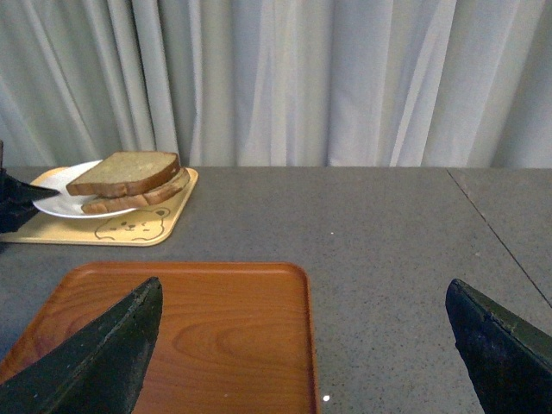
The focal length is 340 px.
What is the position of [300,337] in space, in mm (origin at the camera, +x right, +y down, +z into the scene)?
(26, 133, 361)

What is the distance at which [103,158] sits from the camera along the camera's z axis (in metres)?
0.72

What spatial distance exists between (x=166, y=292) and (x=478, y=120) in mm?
586

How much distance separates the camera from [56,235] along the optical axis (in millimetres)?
519

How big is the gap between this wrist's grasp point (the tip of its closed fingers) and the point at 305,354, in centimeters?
27.3

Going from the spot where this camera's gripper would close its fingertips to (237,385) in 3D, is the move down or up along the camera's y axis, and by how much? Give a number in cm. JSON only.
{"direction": "down", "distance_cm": 14.0}

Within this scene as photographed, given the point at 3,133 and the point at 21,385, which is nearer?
the point at 21,385

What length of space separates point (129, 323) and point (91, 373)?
14 mm

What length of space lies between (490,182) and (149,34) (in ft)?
2.15

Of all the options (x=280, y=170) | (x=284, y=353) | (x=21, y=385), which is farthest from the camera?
(x=280, y=170)

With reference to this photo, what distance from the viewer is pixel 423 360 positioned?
0.34m

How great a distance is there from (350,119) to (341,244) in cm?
24.6

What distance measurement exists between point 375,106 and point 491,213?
0.26 m

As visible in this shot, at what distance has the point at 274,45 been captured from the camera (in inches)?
21.63

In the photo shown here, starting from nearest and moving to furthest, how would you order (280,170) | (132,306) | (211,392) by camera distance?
(132,306)
(211,392)
(280,170)

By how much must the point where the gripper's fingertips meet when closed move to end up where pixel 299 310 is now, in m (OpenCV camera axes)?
(0.019, 0.091, 0.290)

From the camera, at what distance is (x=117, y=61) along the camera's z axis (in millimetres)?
590

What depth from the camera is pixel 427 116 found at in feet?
1.97

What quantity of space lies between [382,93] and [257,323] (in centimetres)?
42.6

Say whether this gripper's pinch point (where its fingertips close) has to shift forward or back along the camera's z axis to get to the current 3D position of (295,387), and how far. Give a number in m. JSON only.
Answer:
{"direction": "forward", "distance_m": 0.215}

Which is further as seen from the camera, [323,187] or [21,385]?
[323,187]

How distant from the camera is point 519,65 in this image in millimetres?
586

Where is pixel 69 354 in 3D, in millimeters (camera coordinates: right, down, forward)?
(-41, 29, 68)

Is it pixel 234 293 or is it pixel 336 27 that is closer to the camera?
pixel 234 293

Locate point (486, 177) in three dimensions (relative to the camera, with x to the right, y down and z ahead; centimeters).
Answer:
(40.2, -6.5, 65.3)

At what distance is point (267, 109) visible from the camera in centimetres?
61.9

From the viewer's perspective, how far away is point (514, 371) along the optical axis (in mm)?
74
